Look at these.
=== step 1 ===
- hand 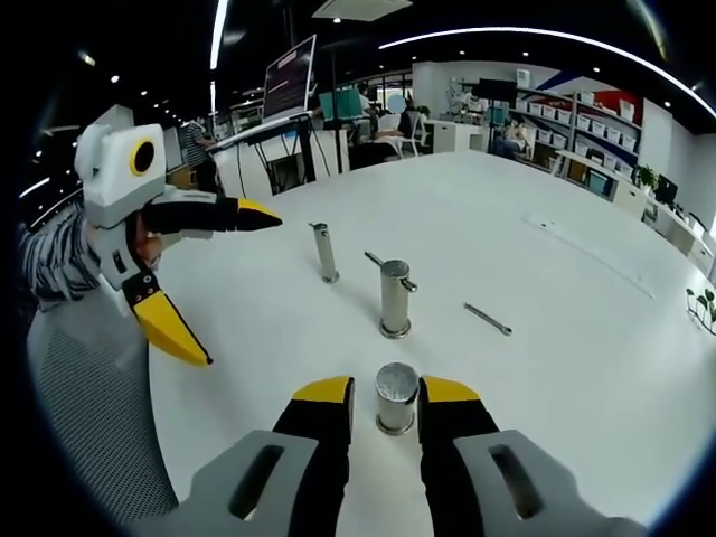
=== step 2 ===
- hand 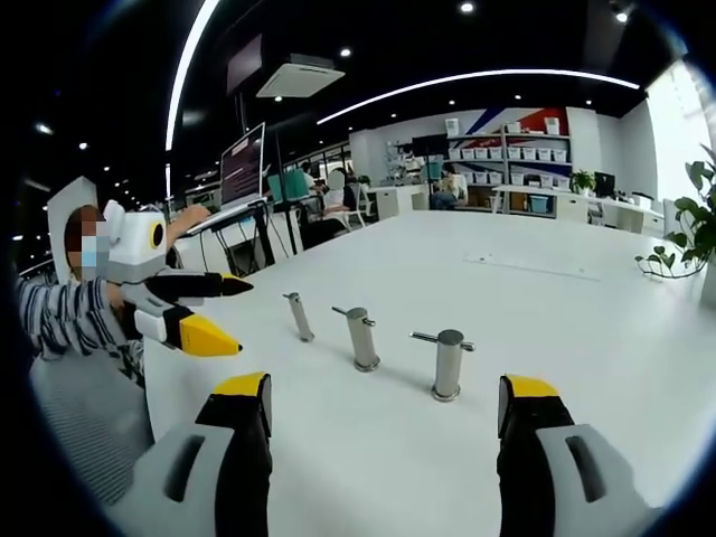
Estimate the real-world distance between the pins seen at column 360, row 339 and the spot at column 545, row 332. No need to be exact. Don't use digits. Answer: Twenty-two centimetres
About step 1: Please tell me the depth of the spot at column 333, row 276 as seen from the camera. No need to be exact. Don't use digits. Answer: Twenty-four centimetres
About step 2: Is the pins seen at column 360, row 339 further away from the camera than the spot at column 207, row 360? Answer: No
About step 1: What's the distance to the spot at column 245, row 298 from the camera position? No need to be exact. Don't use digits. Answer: Twenty-three centimetres
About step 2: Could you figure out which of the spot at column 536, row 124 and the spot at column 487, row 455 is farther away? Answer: The spot at column 536, row 124
